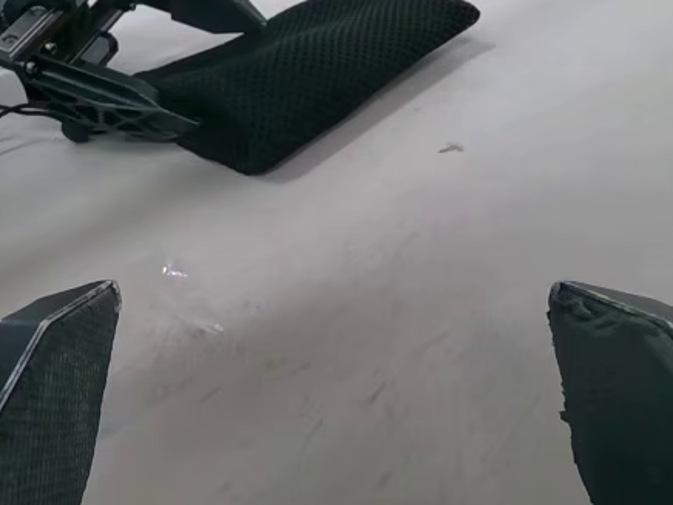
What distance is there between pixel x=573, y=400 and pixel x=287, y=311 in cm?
approx. 9.1cm
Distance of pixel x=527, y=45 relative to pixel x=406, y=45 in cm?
approx. 5.6cm
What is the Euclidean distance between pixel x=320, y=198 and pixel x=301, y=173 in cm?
approx. 1.8cm
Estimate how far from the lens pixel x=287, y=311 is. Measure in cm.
approx. 17.3cm
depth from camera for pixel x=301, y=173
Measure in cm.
approx. 22.6cm
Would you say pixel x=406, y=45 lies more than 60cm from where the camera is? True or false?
false
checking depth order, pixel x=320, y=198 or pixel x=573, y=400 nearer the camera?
pixel x=573, y=400
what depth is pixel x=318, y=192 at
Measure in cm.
approx. 21.5cm
